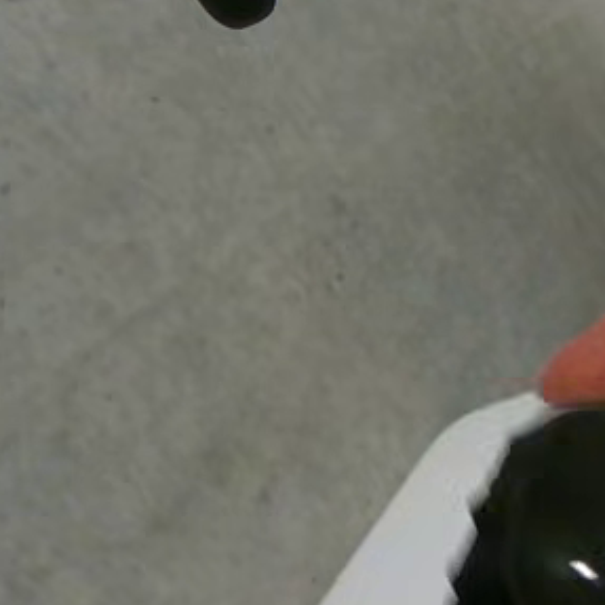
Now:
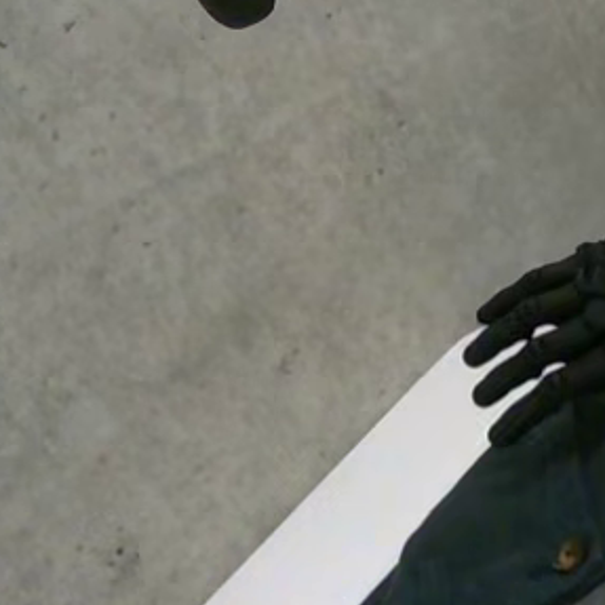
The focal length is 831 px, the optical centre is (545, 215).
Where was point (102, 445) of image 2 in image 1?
out of view
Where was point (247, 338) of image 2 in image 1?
[223, 474]
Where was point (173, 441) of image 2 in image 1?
[158, 597]
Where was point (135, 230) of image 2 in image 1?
[96, 385]
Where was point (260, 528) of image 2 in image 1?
out of view
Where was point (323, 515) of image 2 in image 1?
out of view
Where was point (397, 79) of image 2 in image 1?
[346, 181]
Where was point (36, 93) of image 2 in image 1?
out of view
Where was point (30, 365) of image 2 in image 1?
out of view
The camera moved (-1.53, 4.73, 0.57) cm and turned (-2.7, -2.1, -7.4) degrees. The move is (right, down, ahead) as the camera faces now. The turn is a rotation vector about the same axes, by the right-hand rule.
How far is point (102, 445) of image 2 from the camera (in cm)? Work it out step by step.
In image 1: out of view, so can't triangulate
Depth by eye: about 60.9 cm
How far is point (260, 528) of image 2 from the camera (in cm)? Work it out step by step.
In image 1: out of view, so can't triangulate
Depth by eye: about 69.6 cm
